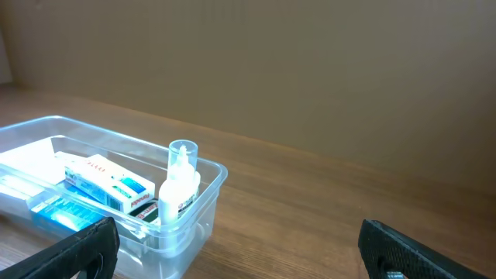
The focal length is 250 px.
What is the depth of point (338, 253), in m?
0.340
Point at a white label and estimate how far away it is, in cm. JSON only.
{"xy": [180, 186], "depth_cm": 27.1}
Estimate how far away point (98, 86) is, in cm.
74.8
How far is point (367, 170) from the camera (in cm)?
57.2
